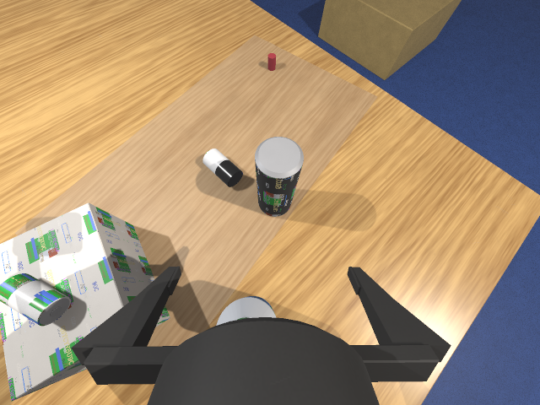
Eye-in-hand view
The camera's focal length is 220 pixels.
The range from the camera to the can at pixel x=277, y=174 is 9.0 inches.
Along the camera's viewing axis, the cap at pixel x=272, y=62 is 17.9 inches out.
Between the box at pixel x=78, y=270 and the surface at x=149, y=238, the distance is 4.3 inches.
Between the battery at pixel x=34, y=299 and the box at pixel x=78, y=270, the one that comes first in depth is the battery.
A straight line from the cap at pixel x=272, y=62 to the battery at pixel x=34, y=299 would be 19.7 inches long.
Comparing the surface at x=267, y=111 and the surface at x=44, y=272, the smaller distance from the camera belongs to the surface at x=44, y=272.
Weighing the surface at x=282, y=142 against the surface at x=46, y=33 for camera distance, the nearer is the surface at x=282, y=142.
From the viewpoint of this photo, the surface at x=112, y=167 is 14.9 inches away.
